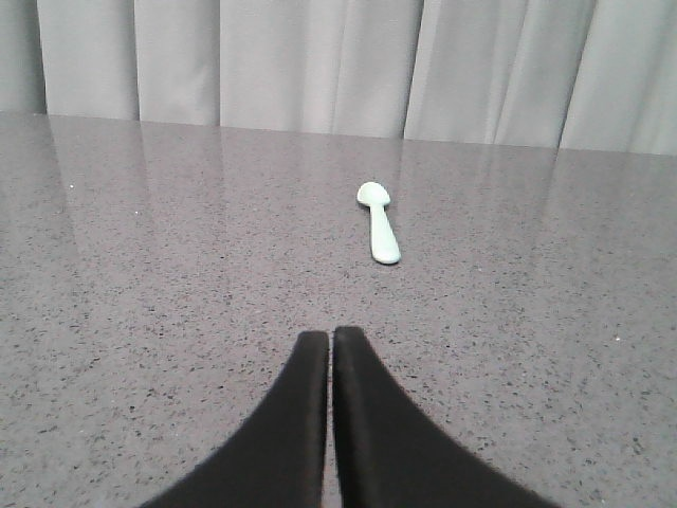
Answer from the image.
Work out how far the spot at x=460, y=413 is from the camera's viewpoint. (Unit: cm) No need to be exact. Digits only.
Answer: 26
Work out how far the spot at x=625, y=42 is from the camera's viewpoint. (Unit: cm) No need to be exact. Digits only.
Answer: 70
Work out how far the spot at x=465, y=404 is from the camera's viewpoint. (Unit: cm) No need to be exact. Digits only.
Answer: 27
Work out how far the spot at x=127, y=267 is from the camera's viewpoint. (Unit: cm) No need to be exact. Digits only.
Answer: 38
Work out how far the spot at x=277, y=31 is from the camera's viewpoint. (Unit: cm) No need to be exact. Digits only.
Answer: 73
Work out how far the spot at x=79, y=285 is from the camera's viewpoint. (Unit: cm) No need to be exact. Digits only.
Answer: 35
